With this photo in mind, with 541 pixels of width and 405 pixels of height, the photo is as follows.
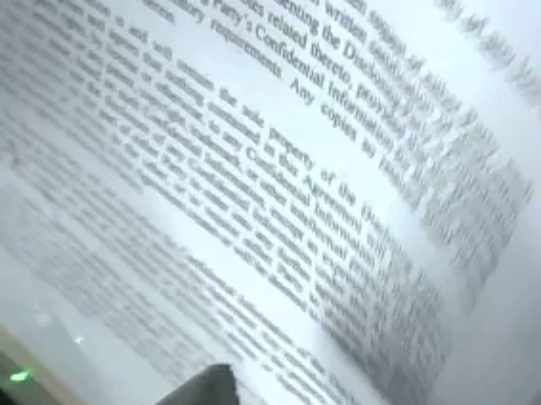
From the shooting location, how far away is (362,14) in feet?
0.423

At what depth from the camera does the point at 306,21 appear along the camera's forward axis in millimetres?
137

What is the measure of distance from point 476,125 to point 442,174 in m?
0.012

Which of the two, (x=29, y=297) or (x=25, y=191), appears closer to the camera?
(x=25, y=191)

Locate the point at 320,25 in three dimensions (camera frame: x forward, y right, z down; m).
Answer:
(0.135, 0.009, -0.031)

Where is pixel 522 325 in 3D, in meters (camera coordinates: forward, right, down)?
(0.128, 0.045, 0.022)

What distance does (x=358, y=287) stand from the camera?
0.501ft

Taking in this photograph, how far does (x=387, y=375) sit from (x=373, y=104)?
5.9 centimetres

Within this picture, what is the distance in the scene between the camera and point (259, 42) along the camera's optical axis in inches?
5.77

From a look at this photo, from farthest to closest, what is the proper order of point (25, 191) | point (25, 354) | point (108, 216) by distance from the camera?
point (25, 354) → point (25, 191) → point (108, 216)

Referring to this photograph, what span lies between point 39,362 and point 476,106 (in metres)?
0.207

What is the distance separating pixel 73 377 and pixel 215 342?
88 millimetres

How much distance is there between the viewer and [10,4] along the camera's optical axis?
0.197 m

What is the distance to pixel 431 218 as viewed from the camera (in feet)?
0.440

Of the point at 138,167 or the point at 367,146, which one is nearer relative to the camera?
the point at 367,146

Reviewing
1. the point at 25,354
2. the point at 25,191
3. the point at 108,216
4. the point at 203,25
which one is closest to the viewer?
the point at 203,25

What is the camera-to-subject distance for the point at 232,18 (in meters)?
0.149

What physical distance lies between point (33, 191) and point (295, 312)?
0.098m

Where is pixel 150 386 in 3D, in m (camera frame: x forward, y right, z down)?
(0.228, -0.036, 0.056)

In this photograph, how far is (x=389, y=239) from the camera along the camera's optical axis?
142 mm

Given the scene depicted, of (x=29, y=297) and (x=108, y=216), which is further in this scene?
(x=29, y=297)

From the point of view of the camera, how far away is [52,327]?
0.840 feet

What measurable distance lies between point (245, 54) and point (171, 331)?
0.088 meters
